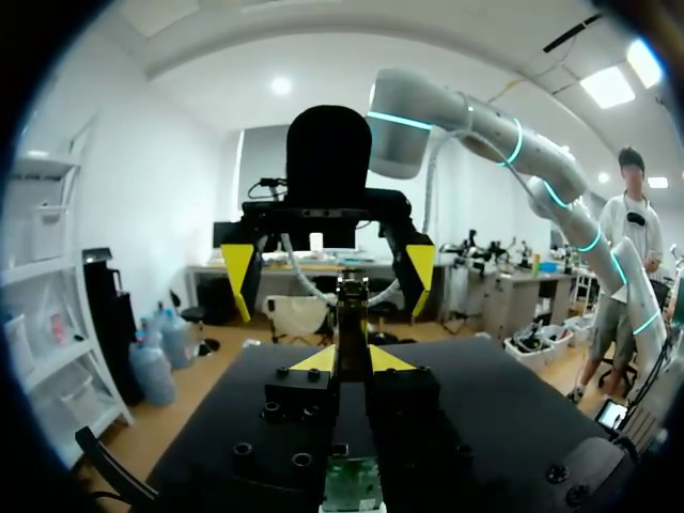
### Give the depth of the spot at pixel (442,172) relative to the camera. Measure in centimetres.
266.4 cm

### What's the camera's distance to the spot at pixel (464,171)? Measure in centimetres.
260.4 cm

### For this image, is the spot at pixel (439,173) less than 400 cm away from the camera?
Yes

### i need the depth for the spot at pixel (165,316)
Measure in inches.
52.1 in

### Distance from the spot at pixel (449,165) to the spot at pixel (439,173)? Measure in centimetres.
20.7 cm

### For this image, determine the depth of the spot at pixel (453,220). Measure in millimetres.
2708 mm

